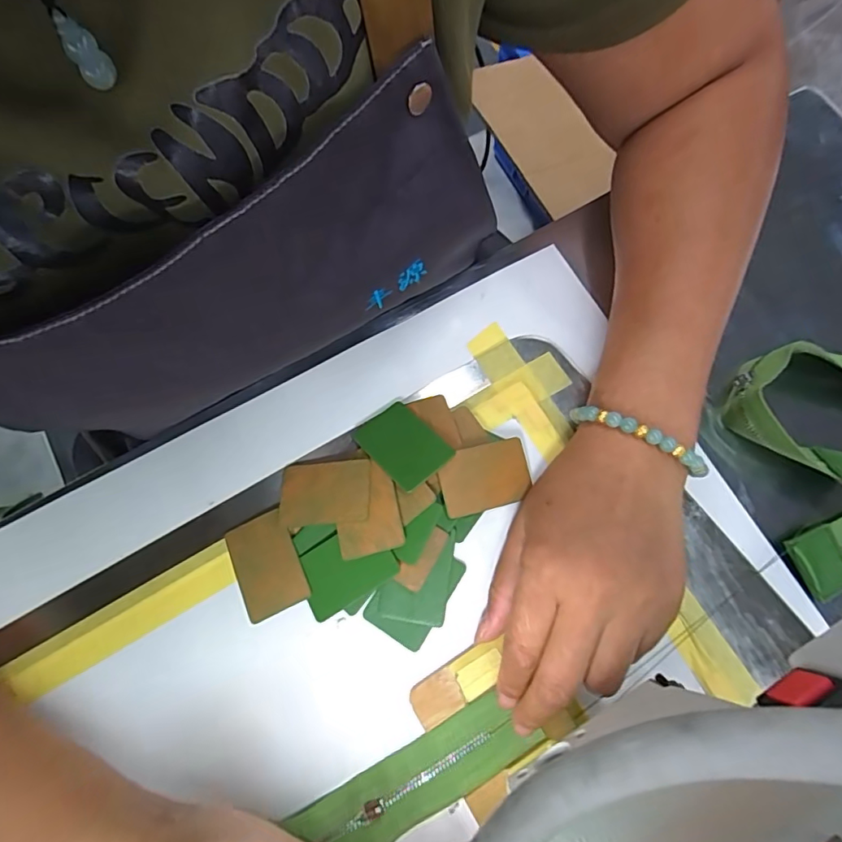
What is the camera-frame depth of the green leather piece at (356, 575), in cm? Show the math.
Edge pixels: (308, 601), (394, 555)
Actual size parallel to the image plane ≈ 5.1 cm
Apparent size = √((394 − 308)² + (601 − 555)²) = 98 px
Focal length ≈ 510 px
Depth = focal length × actual size / apparent size = 510 × 5.1 / 98 = 26.5 cm
